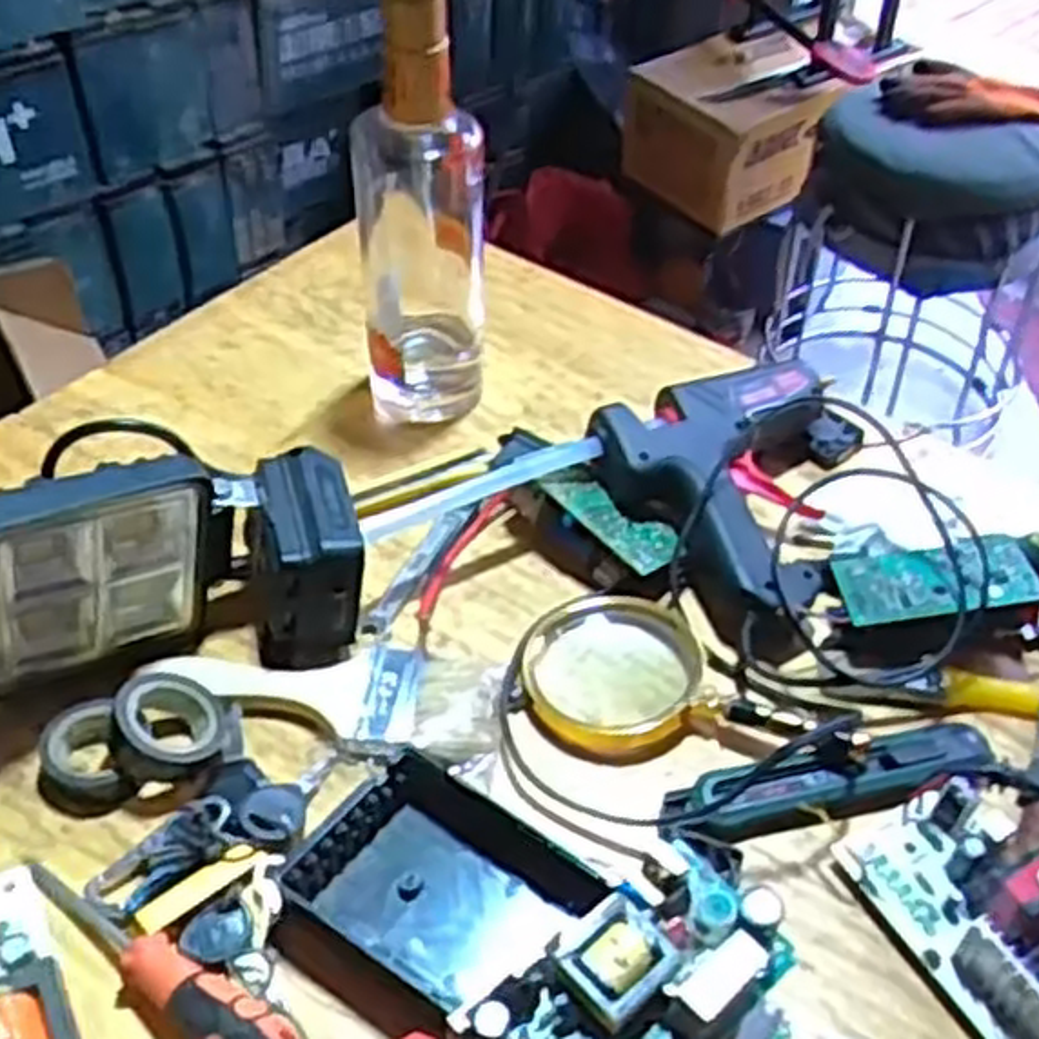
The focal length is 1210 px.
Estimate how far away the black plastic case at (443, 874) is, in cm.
51.0
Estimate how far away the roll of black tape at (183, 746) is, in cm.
54.6
